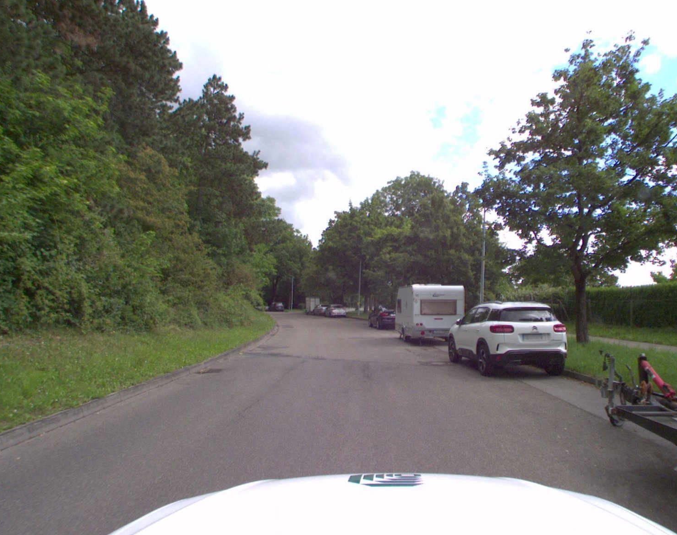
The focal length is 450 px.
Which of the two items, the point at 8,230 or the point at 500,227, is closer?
the point at 8,230

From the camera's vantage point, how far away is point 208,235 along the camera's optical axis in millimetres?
27586

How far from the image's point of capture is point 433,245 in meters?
28.3

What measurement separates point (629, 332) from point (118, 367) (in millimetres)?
21961

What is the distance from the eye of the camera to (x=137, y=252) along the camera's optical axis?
1273 cm

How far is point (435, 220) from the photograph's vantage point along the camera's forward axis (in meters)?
28.8

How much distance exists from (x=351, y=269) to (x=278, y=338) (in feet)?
98.4

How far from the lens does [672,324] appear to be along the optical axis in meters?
19.2

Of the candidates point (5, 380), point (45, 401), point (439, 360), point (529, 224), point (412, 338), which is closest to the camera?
point (45, 401)

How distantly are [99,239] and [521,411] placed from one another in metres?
10.4

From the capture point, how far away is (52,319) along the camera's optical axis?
9.70 metres

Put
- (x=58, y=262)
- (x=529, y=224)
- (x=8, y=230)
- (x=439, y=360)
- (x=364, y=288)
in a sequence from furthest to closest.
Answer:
(x=364, y=288) > (x=529, y=224) > (x=439, y=360) > (x=58, y=262) > (x=8, y=230)

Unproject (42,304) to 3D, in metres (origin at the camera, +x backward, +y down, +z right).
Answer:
(-9.46, 0.77, -5.84)

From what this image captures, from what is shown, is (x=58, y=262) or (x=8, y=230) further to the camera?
(x=58, y=262)

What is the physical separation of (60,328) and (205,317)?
27.8 ft

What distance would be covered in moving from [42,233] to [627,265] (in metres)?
16.4

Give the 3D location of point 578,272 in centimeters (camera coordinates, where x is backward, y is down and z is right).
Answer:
(-1368, 16, 776)

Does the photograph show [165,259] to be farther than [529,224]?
Yes

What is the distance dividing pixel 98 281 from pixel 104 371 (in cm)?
342

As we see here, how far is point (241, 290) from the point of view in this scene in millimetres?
22939

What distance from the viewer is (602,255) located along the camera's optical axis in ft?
45.9

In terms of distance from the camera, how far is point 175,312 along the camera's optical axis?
16.3 meters

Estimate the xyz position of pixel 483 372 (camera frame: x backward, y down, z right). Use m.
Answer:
(-9.64, 2.33, 3.31)
